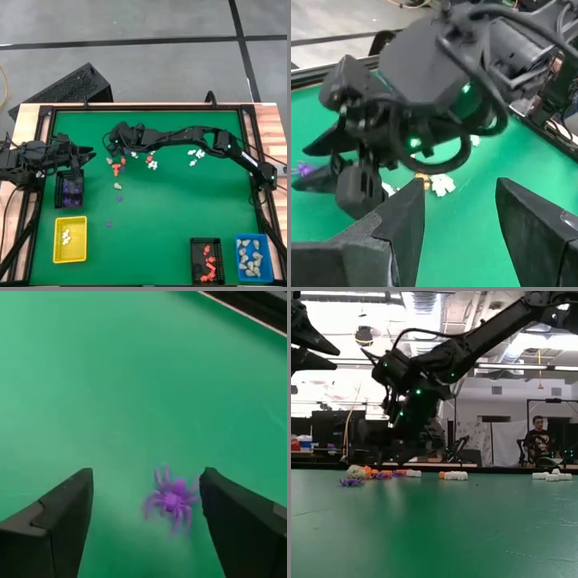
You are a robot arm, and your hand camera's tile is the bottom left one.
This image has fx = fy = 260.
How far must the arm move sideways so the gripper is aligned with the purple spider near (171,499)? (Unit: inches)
right by 0.5 in

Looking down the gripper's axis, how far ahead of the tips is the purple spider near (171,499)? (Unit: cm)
~0.9 cm

